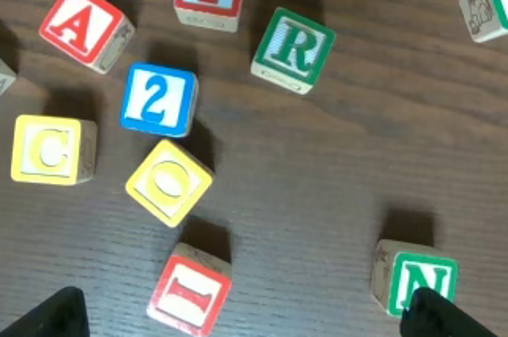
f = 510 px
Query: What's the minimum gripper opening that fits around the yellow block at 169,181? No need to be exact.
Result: ~3 centimeters.
